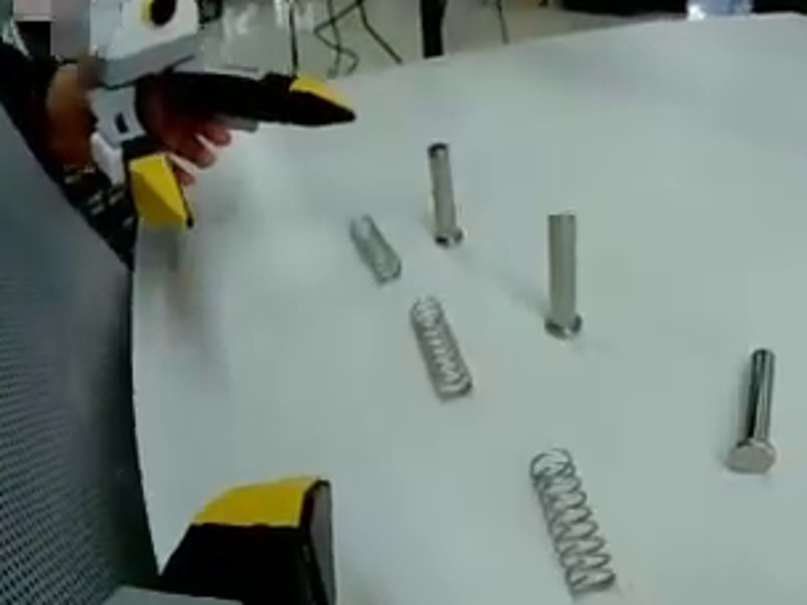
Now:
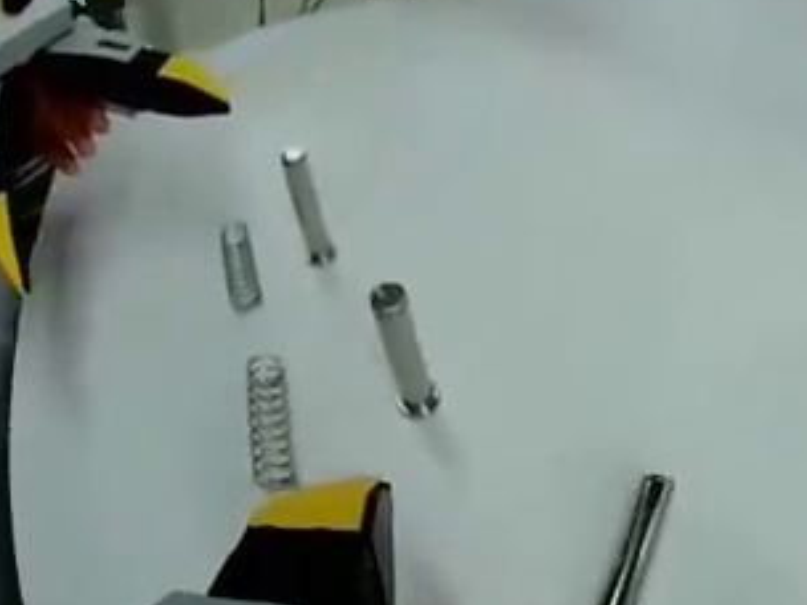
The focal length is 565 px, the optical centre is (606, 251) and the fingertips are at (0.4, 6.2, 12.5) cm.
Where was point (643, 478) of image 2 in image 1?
[753, 353]
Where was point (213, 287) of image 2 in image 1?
[350, 266]
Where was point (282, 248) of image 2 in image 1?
[409, 235]
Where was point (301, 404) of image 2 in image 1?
[461, 338]
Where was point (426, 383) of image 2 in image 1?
[573, 305]
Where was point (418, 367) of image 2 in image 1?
[571, 287]
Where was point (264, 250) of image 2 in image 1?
[392, 237]
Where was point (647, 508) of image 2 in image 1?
[761, 368]
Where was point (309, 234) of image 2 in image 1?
[439, 219]
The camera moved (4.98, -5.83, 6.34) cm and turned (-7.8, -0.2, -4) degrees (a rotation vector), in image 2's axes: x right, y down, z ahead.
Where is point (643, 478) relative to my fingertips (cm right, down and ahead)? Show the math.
In image 1: (753, 353)
Lens distortion: small
Without the rotation = (753, 353) rotated by (7.8, 0.2, 4) degrees = (748, 285)
Shift in y = 285 - 478 = -193 px
Pixels from centre = 285 - 251 = 34 px
Depth = (focal length * move down - pixels from centre * move ahead) / shift = (565 * (-5.83) - 34 * 6.34) / (-193) = (-3293.95 - 215.56) / (-193) = -3509.51 / (-193) = 18.2 cm
Right of the camera ≈ 1.3 cm
Down from the camera ≈ 7.8 cm
Offset = (right, down, depth) - fingertips = (1.3, 7.8, 18.2) - (0.4, 6.2, 12.5) = (0.9, 1.6, 5.7) cm
Between the fingers? no
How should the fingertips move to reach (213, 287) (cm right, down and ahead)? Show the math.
In image 1: (350, 266)
Lens distortion: too large to triangulate
Estimated depth ≈ 22.5 cm
Right of the camera ≈ -19.0 cm
Down from the camera ≈ 1.8 cm
Offset = (right, down, depth) - fingertips = (-19.0, 1.8, 22.5) - (0.4, 6.2, 12.5) = (-19.4, -4.4, 10.0) cm
Between the fingers? no
